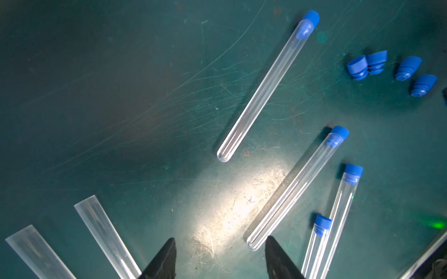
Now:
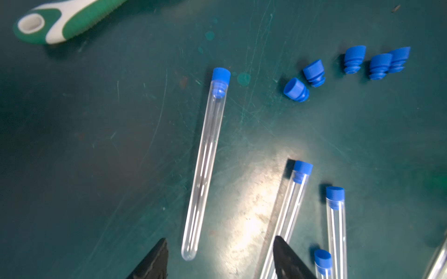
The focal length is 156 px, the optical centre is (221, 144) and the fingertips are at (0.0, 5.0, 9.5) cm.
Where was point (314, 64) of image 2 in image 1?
[380, 51]
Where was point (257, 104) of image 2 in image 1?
[323, 64]
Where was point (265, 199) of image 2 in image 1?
[296, 149]
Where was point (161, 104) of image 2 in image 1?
[252, 19]
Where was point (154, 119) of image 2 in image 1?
[242, 28]
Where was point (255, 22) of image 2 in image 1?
out of view
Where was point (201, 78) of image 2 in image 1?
[291, 16]
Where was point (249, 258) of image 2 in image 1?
[264, 192]
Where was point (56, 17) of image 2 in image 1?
out of view
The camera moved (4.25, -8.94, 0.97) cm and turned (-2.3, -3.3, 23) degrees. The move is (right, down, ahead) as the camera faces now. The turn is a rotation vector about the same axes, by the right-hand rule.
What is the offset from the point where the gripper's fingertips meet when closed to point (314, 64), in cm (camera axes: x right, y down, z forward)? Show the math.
In image 1: (380, 51)
Lens distortion: small
Corrected for the turn = (380, 51) rotated by (2.3, 3.3, -23) degrees = (349, -26)
Shift in y = -26 - 64 = -90 px
Pixels from centre = -26 - 144 = -170 px
Depth = (focal length * move down - pixels from centre * move ahead) / shift = (156 * (-8.94) - (-170) * 0.97) / (-90) = (-1394.64 - (-164.9)) / (-90) = -1229.74 / (-90) = 13.7 cm
Right of the camera: about 8.2 cm
Down from the camera: about -6.6 cm
From the fingertips = (right, down, depth) - fingertips = (8.2, -6.6, 13.7) - (0.0, 5.0, 9.5) = (8.2, -11.6, 4.2) cm
Would closing now pinch that exact spot? no
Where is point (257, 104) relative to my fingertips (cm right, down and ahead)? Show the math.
In image 1: (323, 64)
Lens distortion: small
Corrected for the turn = (323, 64) rotated by (2.3, 3.3, -23) degrees = (295, 15)
Shift in y = 15 - 104 = -89 px
Pixels from centre = 15 - 144 = -129 px
Depth = (focal length * move down - pixels from centre * move ahead) / shift = (156 * (-8.94) - (-129) * 0.97) / (-89) = (-1394.64 - (-125.13)) / (-89) = -1269.51 / (-89) = 14.3 cm
Right of the camera = (x - centre x) * depth / focal length = (257 - 221) * 14.3 / 156 = 3.3 cm
Down from the camera = (y - centre y) * depth / focal length = (104 - 144) * 14.3 / 156 = -3.7 cm
From the fingertips = (right, down, depth) - fingertips = (3.3, -3.7, 14.3) - (0.0, 5.0, 9.5) = (3.3, -8.7, 4.8) cm
Would closing now pinch that exact spot? no
